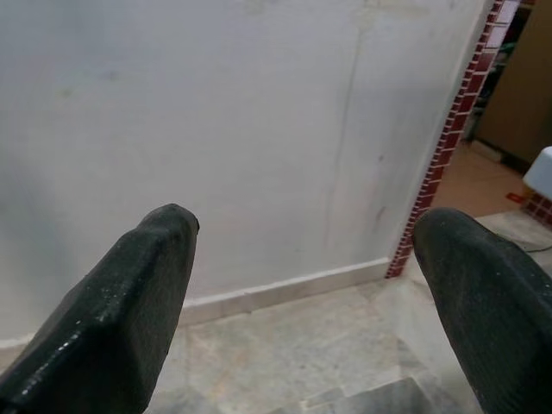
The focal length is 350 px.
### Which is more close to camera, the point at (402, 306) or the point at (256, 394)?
The point at (256, 394).

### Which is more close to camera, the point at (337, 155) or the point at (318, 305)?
The point at (337, 155).

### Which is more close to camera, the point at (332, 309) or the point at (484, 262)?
The point at (484, 262).

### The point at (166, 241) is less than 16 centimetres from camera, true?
Yes.

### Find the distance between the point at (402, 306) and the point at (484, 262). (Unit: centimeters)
Approx. 111.8 centimetres.

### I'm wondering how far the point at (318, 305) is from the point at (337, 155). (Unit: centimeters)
Approx. 48.1 centimetres.

